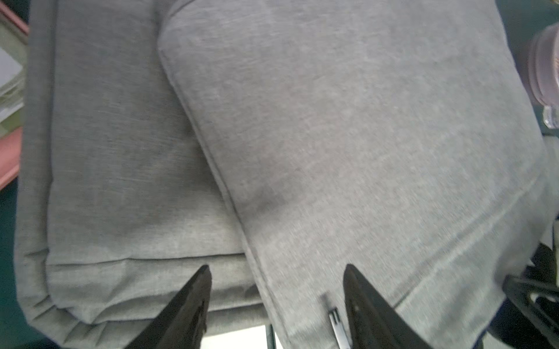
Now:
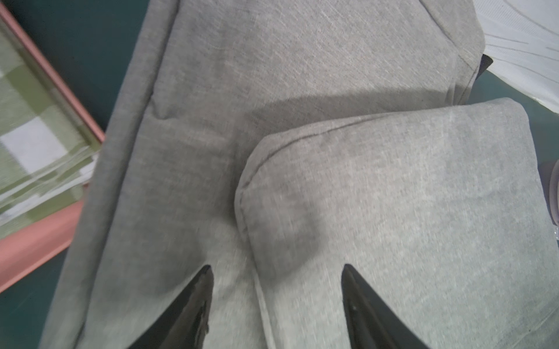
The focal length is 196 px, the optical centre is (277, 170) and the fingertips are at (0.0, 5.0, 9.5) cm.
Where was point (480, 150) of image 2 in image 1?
[428, 13]
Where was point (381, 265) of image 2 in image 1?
[325, 120]
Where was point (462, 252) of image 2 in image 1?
[424, 116]
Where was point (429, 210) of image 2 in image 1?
[376, 74]
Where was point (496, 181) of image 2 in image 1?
[452, 44]
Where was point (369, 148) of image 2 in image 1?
[288, 1]
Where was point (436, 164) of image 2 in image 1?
[377, 27]
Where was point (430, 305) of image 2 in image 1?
[393, 164]
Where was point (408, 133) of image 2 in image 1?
out of view
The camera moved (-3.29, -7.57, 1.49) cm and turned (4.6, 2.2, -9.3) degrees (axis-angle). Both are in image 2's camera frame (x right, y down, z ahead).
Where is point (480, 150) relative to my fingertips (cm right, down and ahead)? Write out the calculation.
In image 1: (428, 13)
Lens distortion: small
Without the rotation = (428, 13) rotated by (-4.6, -2.2, 9.3) degrees = (429, 64)
Shift in y = 64 - 150 = -86 px
Pixels from centre = 64 - 170 = -106 px
Depth = (focal length × move down - pixels from centre × move ahead) / shift = (196 × (-7.57) - (-106) × 1.49) / (-86) = (-1483.72 - (-157.94)) / (-86) = -1325.78 / (-86) = 15.4 cm
Right of the camera ≈ 16.1 cm
Down from the camera ≈ -1.4 cm
Offset = (right, down, depth) - fingertips = (16.1, -1.4, 15.4) - (0.0, 5.0, 9.5) = (16.1, -6.4, 5.9) cm
Between the fingers? no
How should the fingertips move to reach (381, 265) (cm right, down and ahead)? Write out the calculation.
In image 1: (325, 120)
Lens distortion: small
Without the rotation = (325, 120) rotated by (-4.6, -2.2, 9.3) degrees = (322, 144)
Shift in y = 144 - 265 = -121 px
Pixels from centre = 144 - 170 = -26 px
Depth = (focal length × move down - pixels from centre × move ahead) / shift = (196 × (-7.57) - (-26) × 1.49) / (-121) = (-1483.72 - (-38.74)) / (-121) = -1444.98 / (-121) = 11.9 cm
Right of the camera ≈ 6.3 cm
Down from the camera ≈ 5.4 cm
Offset = (right, down, depth) - fingertips = (6.3, 5.4, 11.9) - (0.0, 5.0, 9.5) = (6.3, 0.4, 2.4) cm
Between the fingers? no
